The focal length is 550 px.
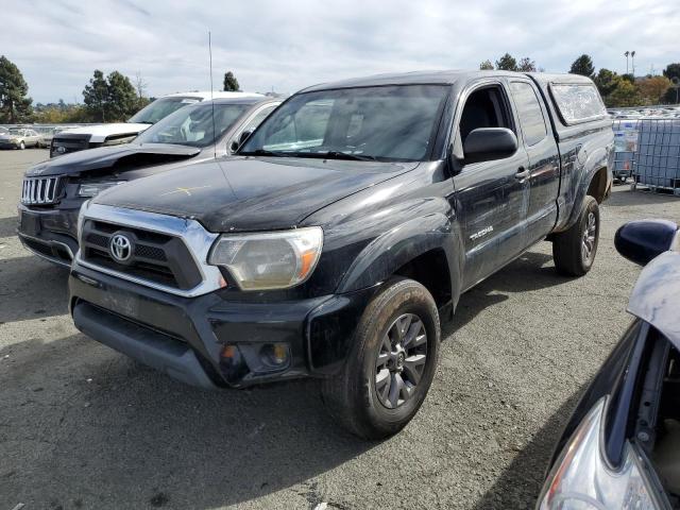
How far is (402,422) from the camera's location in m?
2.83

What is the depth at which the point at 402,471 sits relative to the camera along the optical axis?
2.59 meters

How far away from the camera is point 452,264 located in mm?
3084

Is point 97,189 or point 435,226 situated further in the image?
point 97,189

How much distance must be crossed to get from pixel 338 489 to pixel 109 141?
6.72 metres

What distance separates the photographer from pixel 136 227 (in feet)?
8.61

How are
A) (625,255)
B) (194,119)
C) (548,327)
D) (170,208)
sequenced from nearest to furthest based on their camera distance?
1. (625,255)
2. (170,208)
3. (548,327)
4. (194,119)

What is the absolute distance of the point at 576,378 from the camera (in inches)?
135

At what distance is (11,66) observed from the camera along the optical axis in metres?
56.1

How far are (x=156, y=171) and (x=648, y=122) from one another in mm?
10297

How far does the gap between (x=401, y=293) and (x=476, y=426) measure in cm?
90

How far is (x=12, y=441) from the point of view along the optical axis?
9.37 ft

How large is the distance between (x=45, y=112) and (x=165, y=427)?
72319 millimetres

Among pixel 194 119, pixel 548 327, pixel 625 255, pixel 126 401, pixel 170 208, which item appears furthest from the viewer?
pixel 194 119

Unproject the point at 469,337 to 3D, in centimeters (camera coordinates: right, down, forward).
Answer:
(96, 61, 405)

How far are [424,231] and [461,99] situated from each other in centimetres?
112

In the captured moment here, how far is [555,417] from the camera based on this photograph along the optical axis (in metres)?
3.02

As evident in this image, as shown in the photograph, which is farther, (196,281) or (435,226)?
(435,226)

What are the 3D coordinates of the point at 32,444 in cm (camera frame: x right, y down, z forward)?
(-159, 98, 283)

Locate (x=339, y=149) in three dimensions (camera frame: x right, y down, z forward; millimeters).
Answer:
(-3, -676, 3492)

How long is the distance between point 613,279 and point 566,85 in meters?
1.94

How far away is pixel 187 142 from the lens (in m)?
5.94
